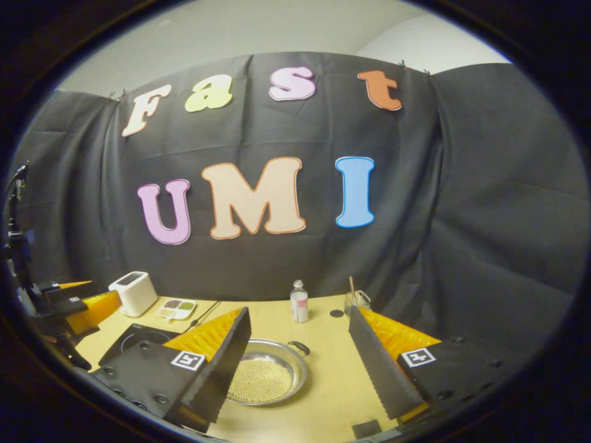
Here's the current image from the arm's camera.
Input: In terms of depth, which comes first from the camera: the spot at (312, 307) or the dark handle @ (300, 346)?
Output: The dark handle @ (300, 346).
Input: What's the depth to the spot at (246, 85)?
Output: Around 623 mm.
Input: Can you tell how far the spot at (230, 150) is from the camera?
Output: Around 677 mm.
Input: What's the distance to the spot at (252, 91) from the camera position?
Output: Around 635 mm.
